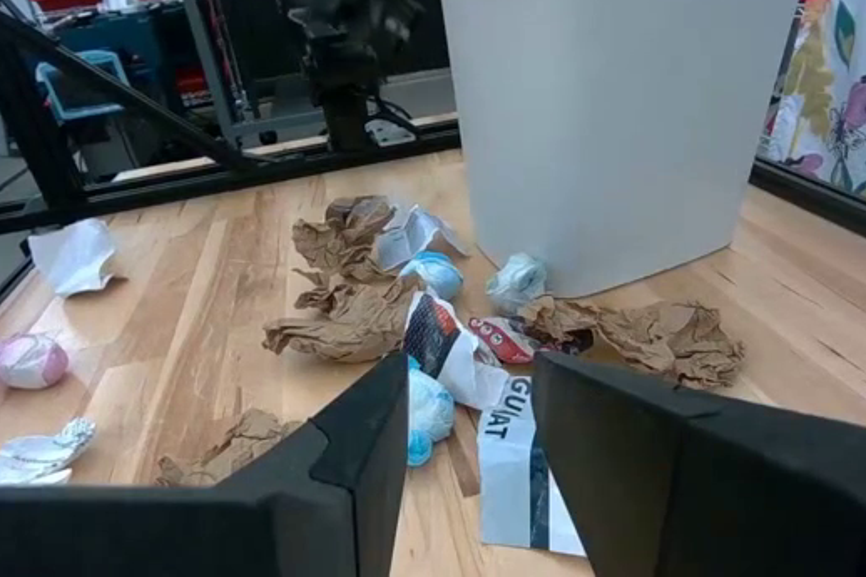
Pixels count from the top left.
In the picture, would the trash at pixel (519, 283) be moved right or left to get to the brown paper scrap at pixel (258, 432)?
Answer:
left
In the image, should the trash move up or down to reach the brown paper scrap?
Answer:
down
